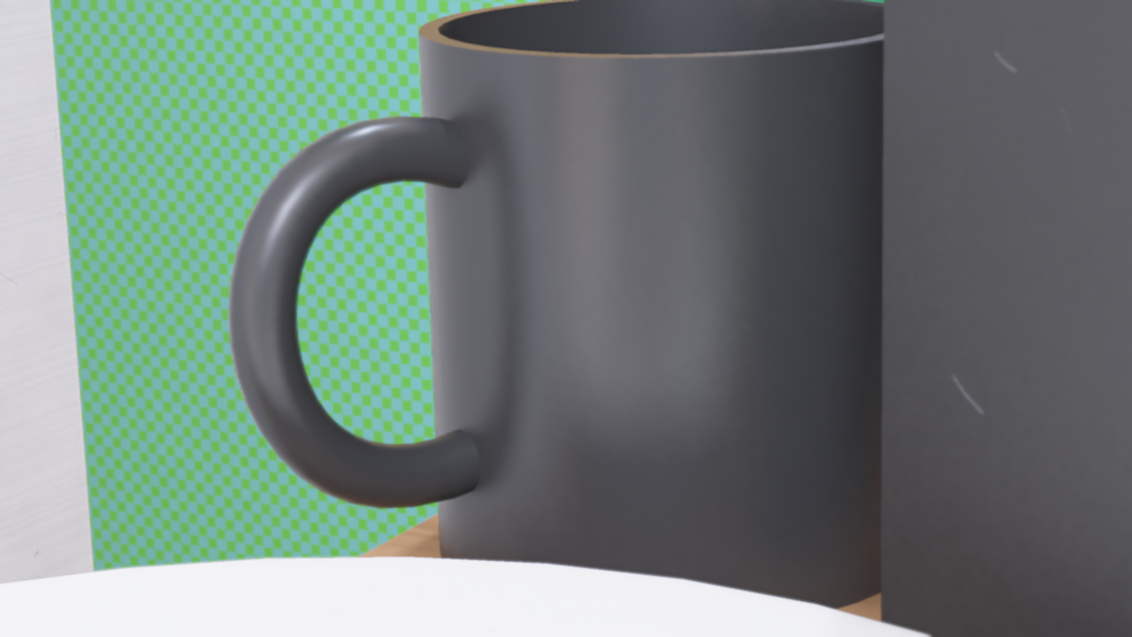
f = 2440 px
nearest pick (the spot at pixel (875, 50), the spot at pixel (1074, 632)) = The spot at pixel (1074, 632).
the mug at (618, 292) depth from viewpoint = 35.0 cm.
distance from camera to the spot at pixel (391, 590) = 32.3 cm.
